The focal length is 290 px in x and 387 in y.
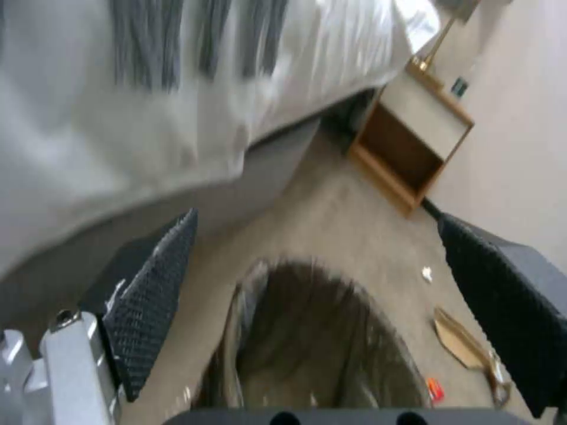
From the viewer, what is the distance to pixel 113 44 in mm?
171

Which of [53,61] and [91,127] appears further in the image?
[91,127]

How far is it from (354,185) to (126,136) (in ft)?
3.790

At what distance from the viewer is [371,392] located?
36.9cm

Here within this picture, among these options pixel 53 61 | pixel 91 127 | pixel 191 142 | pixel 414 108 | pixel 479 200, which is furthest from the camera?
pixel 479 200

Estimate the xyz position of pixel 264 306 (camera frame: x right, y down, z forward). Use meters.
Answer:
(-0.022, 0.084, 0.347)

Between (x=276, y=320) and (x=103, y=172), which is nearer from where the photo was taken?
(x=103, y=172)

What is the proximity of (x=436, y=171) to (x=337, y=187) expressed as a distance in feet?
1.538

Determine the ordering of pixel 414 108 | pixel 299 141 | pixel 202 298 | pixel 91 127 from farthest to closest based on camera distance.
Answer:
pixel 414 108 → pixel 299 141 → pixel 202 298 → pixel 91 127

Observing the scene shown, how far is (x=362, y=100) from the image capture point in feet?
4.464

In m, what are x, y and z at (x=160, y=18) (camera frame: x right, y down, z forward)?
(-0.082, -0.097, 0.190)

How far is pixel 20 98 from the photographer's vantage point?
0.479ft

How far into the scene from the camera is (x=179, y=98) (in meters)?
0.246

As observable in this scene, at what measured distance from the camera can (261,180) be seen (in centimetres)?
73.4

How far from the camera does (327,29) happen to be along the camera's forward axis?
1.494 ft

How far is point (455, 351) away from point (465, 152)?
0.848 m

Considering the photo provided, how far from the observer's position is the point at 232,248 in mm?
691

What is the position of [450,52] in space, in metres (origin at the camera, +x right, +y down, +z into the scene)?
(0.788, -0.565, 1.339)

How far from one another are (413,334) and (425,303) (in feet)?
0.594

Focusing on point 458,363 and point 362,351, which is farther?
point 458,363

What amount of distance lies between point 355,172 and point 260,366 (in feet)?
3.535

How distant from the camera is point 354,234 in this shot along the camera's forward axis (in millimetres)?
1035

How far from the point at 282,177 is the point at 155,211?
0.469 m
